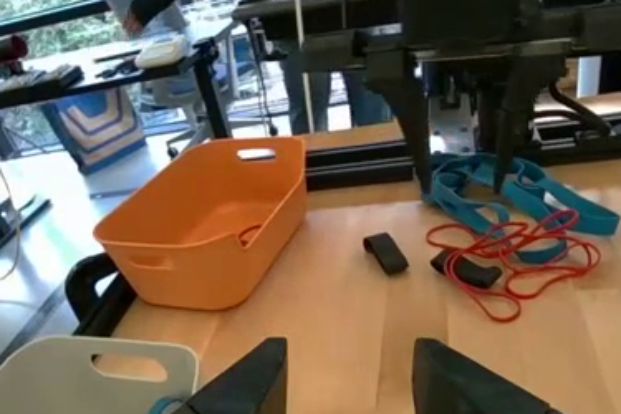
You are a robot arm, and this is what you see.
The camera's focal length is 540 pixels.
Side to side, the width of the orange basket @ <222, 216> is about 21.7 cm.
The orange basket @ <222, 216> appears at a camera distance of 60.0 cm.
